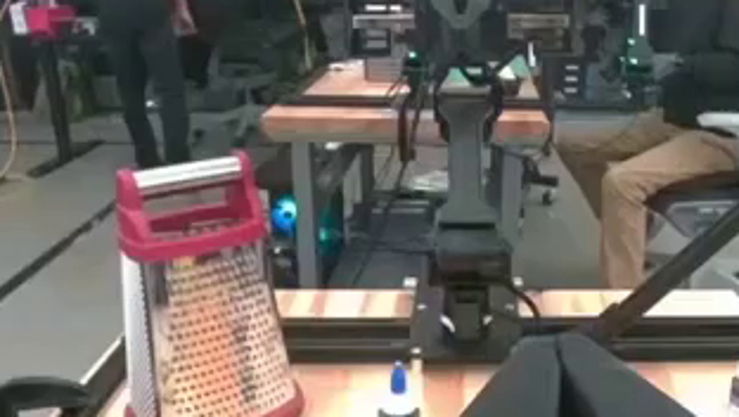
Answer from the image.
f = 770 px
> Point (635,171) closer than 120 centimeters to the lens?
no
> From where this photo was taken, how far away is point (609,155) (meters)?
It's roughly 2.427 meters from the lens.
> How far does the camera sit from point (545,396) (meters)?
Approximately 0.081 meters.
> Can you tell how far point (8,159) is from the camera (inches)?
That's 188.2 inches.
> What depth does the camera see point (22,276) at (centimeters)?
Close to 329.3 centimeters.
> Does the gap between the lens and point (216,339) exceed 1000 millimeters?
no
